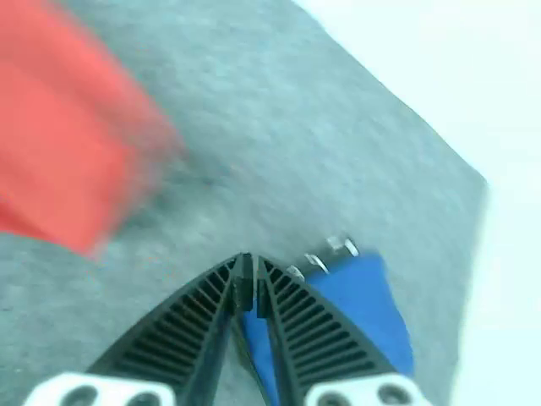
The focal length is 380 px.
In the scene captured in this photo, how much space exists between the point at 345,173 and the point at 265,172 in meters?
0.112

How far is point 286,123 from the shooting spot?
43.0 cm

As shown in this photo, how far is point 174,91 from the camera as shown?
36.6 centimetres

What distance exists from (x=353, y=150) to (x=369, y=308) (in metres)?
0.194

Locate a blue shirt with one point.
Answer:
(363, 313)

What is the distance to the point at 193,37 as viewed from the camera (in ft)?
1.266

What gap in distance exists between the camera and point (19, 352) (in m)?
0.272

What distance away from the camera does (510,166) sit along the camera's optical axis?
22.92 inches

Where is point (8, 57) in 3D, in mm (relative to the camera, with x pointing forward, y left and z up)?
(297, 212, 115)

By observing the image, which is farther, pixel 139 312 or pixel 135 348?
pixel 139 312

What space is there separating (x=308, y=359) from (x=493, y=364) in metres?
0.523

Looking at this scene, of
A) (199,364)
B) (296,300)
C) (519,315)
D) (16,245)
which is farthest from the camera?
(519,315)

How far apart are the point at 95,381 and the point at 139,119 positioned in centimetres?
30.7

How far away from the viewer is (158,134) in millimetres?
352

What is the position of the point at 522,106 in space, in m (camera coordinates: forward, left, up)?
(0.492, -0.314, 0.125)

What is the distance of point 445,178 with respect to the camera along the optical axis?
0.566 meters

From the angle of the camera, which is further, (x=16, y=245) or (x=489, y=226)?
(x=489, y=226)

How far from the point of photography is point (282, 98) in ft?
1.422
